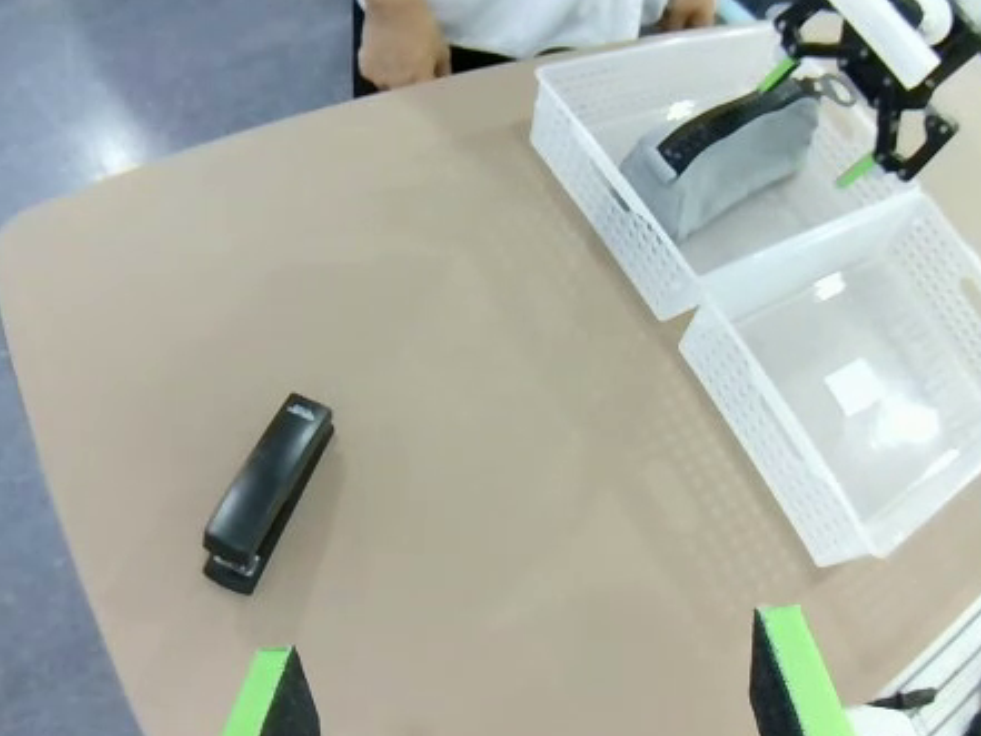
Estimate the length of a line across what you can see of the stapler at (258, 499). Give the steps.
True span ≈ 12.0 cm
Endpoints: (216, 583), (309, 401)
Span in pixels = sqrt((309 - 216)^2 + (583 - 401)^2) = 204 px
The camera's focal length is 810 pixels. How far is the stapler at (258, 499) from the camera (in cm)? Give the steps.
Depth = focal length * true span / span in pixels = 810 * 12.0 / 204 = 47.6 cm
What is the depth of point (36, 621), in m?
1.267
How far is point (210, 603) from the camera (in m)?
0.456
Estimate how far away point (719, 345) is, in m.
0.524
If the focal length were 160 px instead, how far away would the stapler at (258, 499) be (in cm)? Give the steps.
Depth = focal length * true span / span in pixels = 160 * 12.0 / 204 = 9.4 cm
